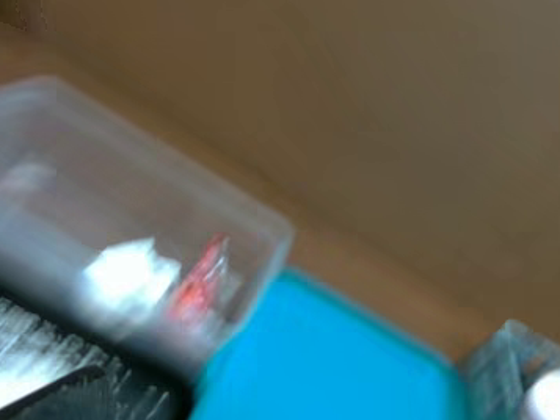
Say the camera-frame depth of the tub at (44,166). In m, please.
0.618 m
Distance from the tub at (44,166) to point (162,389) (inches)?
11.7 in
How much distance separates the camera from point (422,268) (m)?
0.816 m
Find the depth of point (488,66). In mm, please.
636 mm
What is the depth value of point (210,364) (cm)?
50.2 cm
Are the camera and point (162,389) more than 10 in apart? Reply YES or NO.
YES
